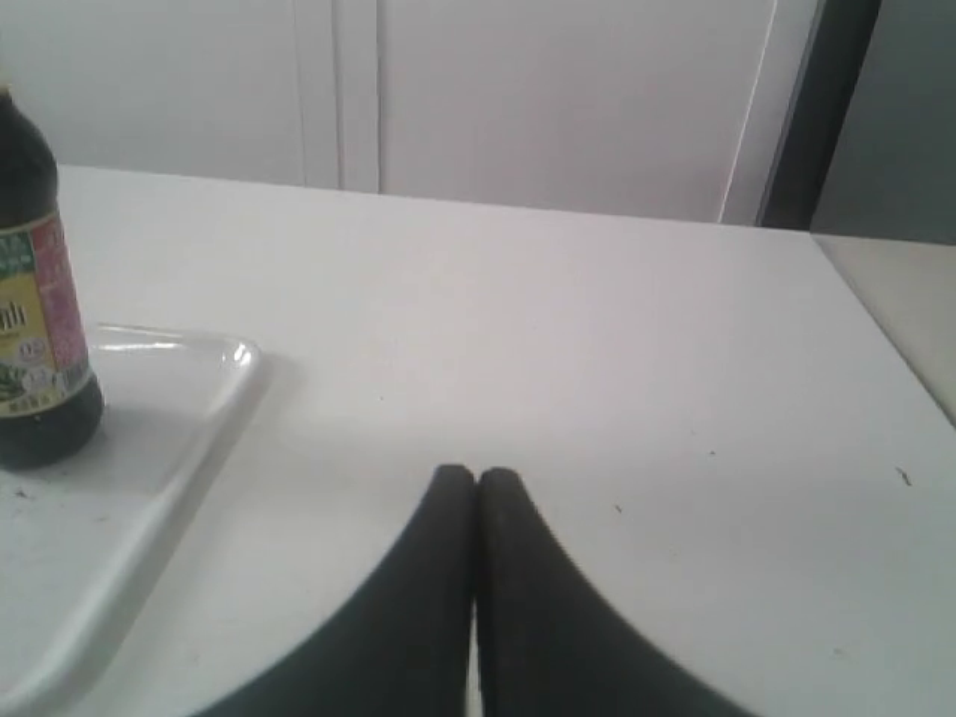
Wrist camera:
**Question:** In the direction the gripper is pointing, how far off is the tray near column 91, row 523?
(A) 59.1 centimetres
(B) 10.9 centimetres
(C) 19.1 centimetres
(D) 33.6 centimetres
**Answer:** C

**Question:** how far do I still have to push forward to be even with the bottle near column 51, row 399
(A) 22.0 centimetres
(B) 46.6 centimetres
(C) 10.4 centimetres
**Answer:** A

**Question:** Does the tray appear on the left or right relative to the tool tip?
(A) right
(B) left
**Answer:** B

**Question:** left or right of the gripper, the bottle?
(A) left
(B) right
**Answer:** A

